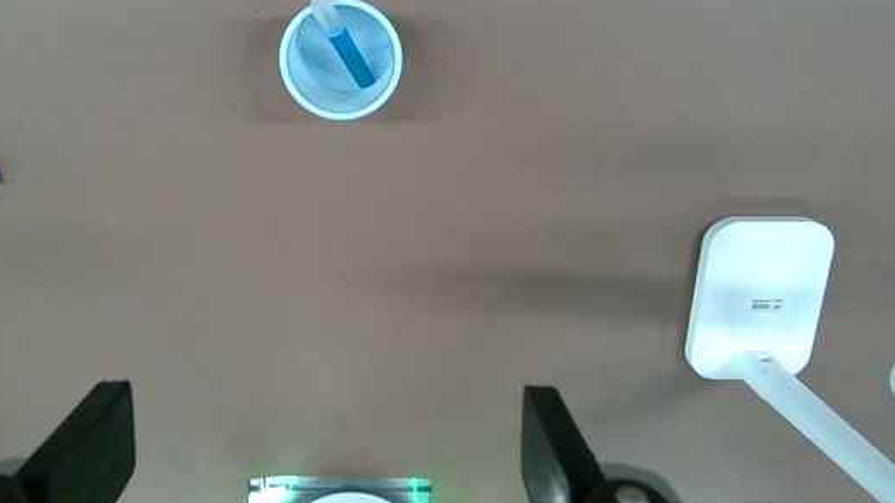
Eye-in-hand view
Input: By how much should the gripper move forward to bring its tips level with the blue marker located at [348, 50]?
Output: 37.5 cm
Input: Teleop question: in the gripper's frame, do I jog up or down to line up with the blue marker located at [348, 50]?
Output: up
